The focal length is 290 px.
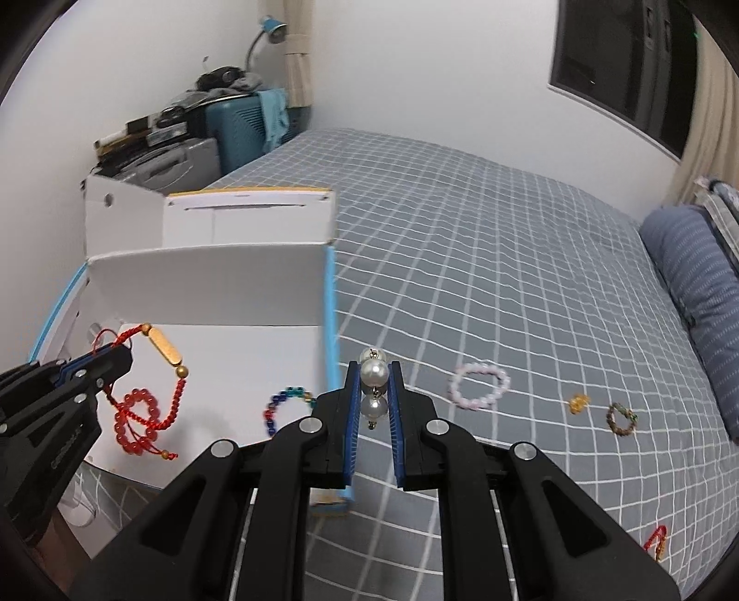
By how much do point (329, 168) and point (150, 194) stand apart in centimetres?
58.0

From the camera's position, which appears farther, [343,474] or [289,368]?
[289,368]

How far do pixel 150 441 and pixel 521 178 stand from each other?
3.851 ft

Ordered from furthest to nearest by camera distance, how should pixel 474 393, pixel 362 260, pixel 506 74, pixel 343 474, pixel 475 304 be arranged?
pixel 506 74 → pixel 362 260 → pixel 475 304 → pixel 474 393 → pixel 343 474

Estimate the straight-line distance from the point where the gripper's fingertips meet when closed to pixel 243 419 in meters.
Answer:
0.195

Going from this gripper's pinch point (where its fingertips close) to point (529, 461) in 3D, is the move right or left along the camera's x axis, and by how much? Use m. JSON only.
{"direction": "right", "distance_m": 0.037}

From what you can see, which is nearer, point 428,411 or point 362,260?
point 428,411

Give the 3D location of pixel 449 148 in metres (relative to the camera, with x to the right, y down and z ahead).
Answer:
(0.284, -0.592, 0.971)

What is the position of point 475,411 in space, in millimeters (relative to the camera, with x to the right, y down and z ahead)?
(106, 118, 276)

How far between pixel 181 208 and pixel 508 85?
3.653 ft

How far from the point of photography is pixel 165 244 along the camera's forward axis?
42.9 centimetres

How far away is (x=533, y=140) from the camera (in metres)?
0.848

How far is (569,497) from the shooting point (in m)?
0.041

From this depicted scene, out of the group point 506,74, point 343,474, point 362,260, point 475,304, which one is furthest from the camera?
point 506,74

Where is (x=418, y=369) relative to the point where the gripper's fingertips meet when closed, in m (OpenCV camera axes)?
(0.046, 0.040, 0.183)

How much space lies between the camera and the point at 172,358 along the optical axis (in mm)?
129

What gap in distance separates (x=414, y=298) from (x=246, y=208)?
334 mm

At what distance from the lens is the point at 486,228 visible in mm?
628

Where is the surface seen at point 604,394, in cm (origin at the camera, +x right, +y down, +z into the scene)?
(32.5, 13.3, 29.3)

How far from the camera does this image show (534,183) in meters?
0.846

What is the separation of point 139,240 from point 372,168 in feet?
2.302

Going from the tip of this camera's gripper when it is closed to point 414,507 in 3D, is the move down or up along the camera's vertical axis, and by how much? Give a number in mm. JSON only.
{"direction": "down", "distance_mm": 145}

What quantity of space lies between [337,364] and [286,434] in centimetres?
10.8

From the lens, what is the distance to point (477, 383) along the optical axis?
30.4 centimetres

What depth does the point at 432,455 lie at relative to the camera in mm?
67

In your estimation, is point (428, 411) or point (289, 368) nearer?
point (428, 411)

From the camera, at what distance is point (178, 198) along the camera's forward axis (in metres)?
0.420
